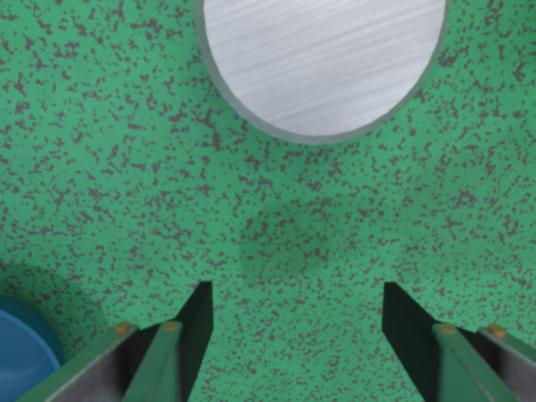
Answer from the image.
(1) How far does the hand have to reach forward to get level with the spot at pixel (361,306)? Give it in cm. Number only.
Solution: 3.8
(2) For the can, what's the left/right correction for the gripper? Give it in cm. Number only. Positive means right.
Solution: +0.4
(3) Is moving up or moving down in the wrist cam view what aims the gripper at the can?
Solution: up
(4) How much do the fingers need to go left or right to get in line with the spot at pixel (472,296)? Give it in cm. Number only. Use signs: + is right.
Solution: +10.3
